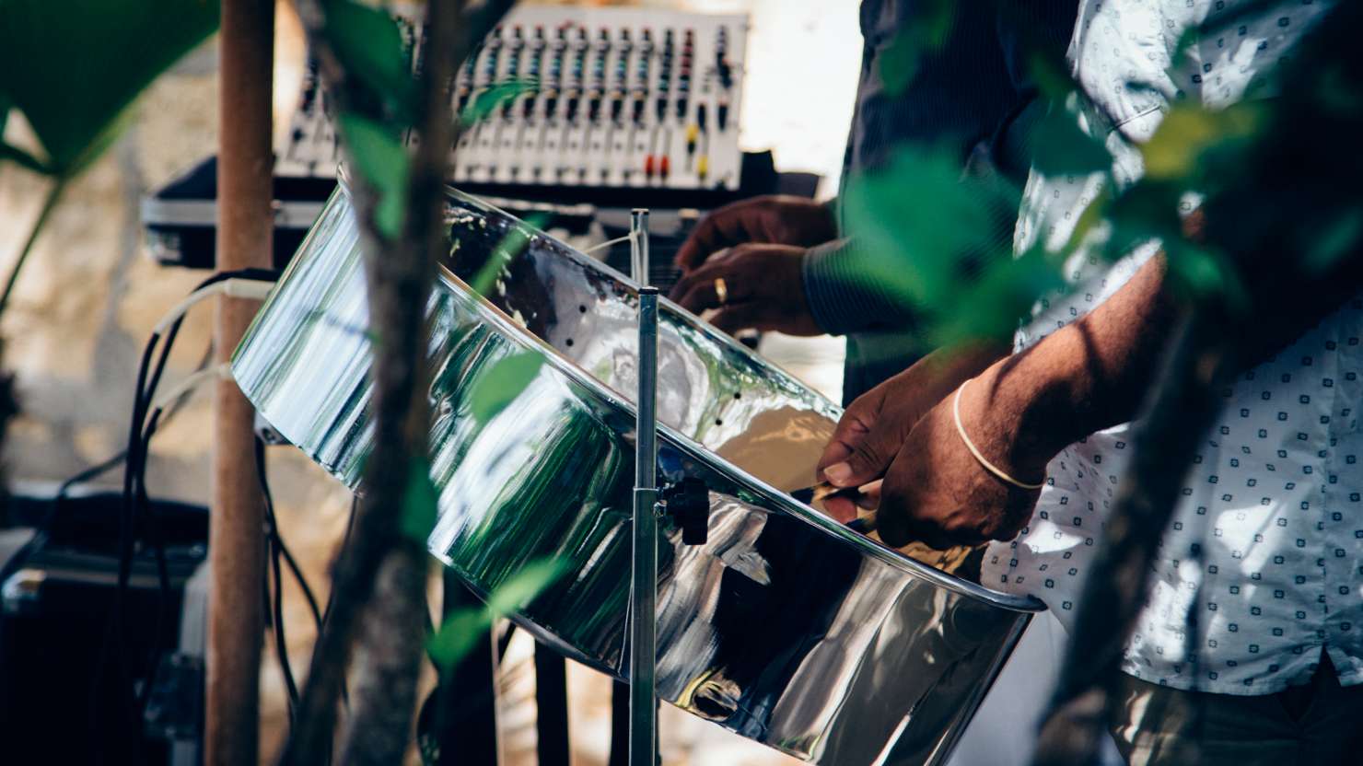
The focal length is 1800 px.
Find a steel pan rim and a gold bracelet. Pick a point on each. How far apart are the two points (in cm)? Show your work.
Steel pan rim: pixel (732, 468), depth ≈ 101.3 cm
Gold bracelet: pixel (977, 451), depth ≈ 105.2 cm
Difference in the image plane ≈ 14.5 cm
Depth difference = 105.2 - 101.3 = 3.9 cm
Straight-line distance = sqrt(difference in the image plane^2 + depth difference^2) = sqrt(14.5^2 + 3.9^2) = 15.0 cm
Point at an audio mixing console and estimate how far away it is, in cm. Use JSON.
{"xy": [582, 105], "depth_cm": 179.6}
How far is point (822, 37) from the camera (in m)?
2.310
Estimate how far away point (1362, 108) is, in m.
0.619
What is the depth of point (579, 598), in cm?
103.4
